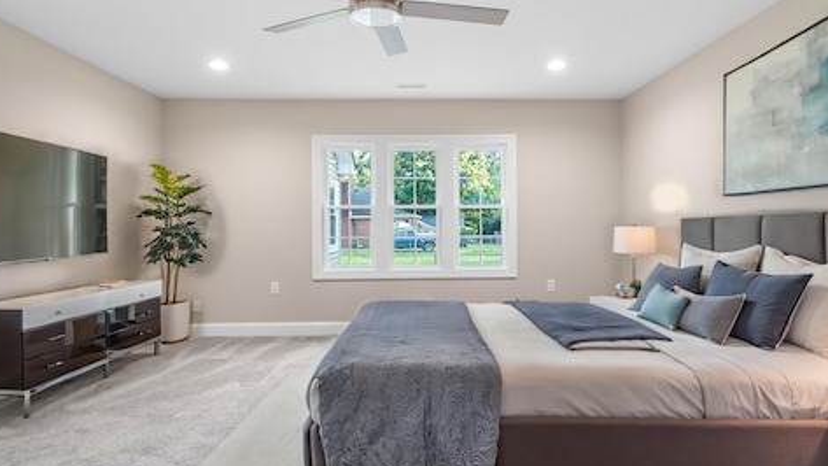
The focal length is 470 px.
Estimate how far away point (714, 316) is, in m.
2.504
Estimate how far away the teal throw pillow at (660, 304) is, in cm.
286.7
